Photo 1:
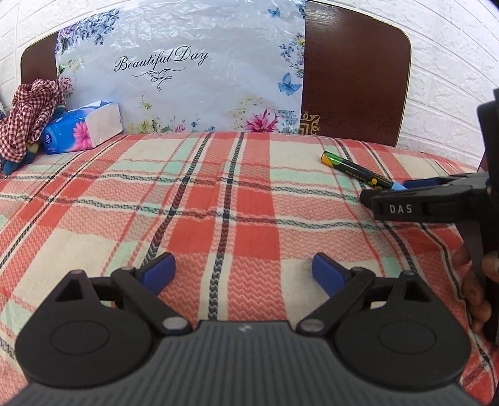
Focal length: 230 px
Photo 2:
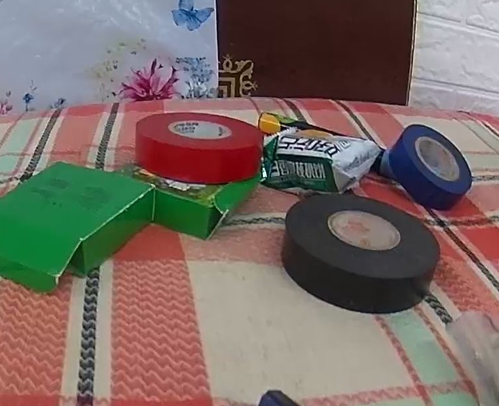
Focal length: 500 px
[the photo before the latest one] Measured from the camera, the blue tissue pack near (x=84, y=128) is eleven inches away.
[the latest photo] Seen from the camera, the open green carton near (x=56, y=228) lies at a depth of eight inches.
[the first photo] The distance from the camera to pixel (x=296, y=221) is eight inches.
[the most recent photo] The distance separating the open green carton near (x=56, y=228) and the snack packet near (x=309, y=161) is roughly six inches.
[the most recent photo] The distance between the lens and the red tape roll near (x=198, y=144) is ten inches.
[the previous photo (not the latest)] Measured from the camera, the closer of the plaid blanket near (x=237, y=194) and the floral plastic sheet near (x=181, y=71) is the plaid blanket.
